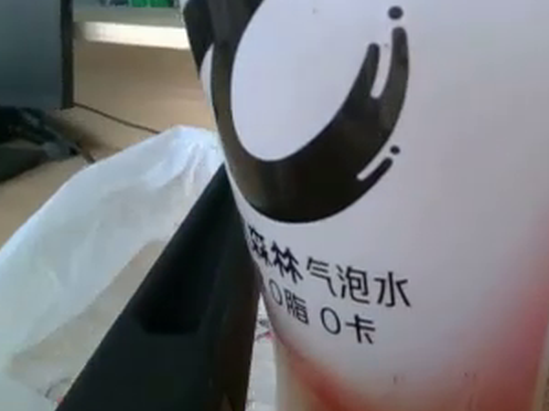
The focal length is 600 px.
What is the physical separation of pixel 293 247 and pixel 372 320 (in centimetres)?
1.4

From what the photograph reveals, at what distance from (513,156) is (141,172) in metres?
0.381

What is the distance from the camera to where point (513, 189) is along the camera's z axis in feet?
0.212

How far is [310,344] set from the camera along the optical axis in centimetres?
8.8

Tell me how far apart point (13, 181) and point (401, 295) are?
71.3 cm

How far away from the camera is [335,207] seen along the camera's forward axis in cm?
7.2

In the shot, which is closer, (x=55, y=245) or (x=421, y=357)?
(x=421, y=357)

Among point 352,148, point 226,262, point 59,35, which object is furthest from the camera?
point 59,35

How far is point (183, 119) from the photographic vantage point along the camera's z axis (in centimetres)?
74.6

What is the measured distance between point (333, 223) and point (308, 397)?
3.6 centimetres

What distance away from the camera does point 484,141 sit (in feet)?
0.203

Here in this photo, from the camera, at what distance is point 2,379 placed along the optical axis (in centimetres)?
37.8

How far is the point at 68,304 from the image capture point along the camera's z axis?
0.422 m

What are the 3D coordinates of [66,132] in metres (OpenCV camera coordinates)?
(-0.261, -0.095, 0.819)

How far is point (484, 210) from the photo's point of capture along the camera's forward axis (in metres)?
0.066

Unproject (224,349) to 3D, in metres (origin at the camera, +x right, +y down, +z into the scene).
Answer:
(-0.006, 0.020, 0.086)

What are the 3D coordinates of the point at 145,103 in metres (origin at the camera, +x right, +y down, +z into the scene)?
(-0.156, -0.128, 0.773)

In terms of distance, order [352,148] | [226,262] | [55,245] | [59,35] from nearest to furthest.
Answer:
[352,148], [226,262], [55,245], [59,35]

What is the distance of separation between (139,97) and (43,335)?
0.427 metres

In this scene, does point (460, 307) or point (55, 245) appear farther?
point (55, 245)

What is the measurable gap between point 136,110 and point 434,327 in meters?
0.748

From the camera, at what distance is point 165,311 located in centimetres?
9.1

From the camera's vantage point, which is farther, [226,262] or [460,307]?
[226,262]
